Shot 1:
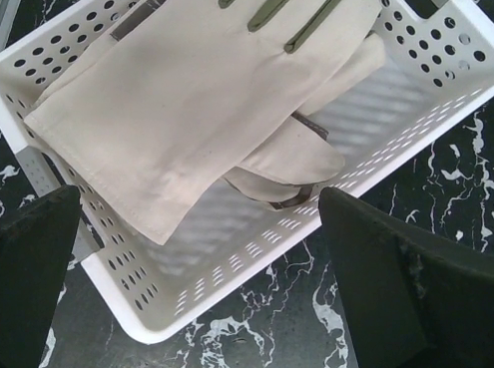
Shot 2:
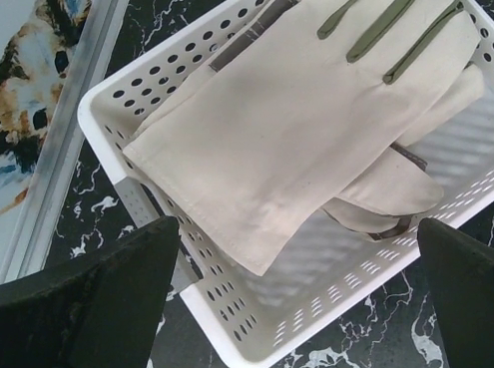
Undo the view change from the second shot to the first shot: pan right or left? left
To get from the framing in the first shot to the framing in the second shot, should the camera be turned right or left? left
